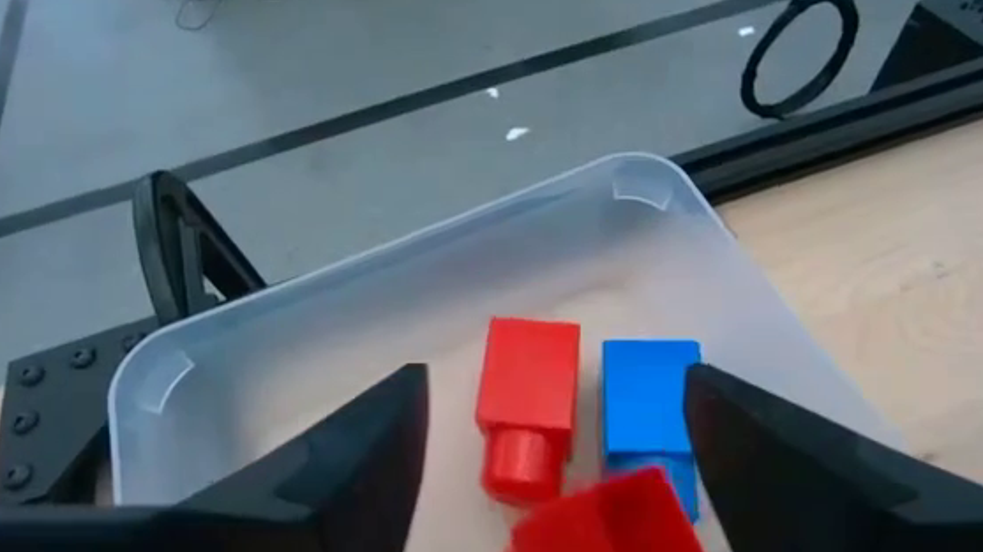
**Question:** Bucketing x into two bins where bin 0 is the left half, which does the blue one-stud block at pixel x=643, y=364 fall in, column 1 or column 0?
(A) column 0
(B) column 1
**Answer:** B

**Question:** If the left and right halves of the photo were swapped, would the blue one-stud block at pixel x=643, y=364 end up in the right half?
(A) no
(B) yes
**Answer:** A

